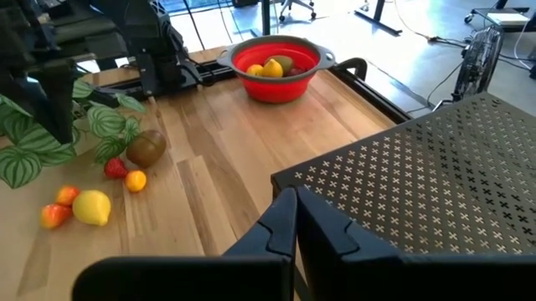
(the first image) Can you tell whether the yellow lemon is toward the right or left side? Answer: left
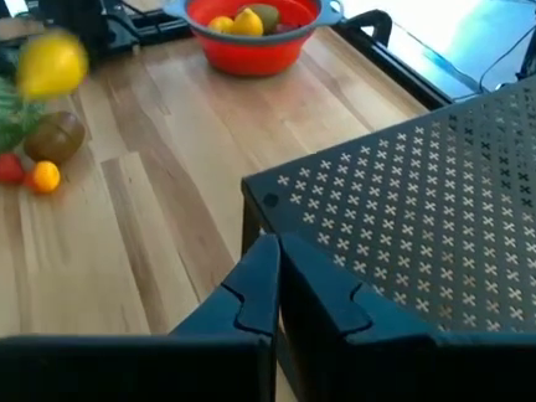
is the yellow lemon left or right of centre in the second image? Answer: left
